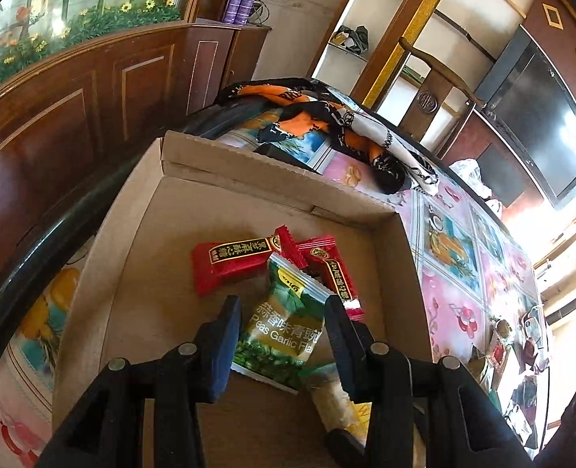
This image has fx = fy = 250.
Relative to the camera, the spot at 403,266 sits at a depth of 0.181 m.
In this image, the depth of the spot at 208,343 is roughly 0.077 m.
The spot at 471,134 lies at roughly 1.121 m from the camera.
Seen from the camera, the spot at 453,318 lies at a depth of 0.215 m.
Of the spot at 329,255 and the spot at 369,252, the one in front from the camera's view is the spot at 329,255.
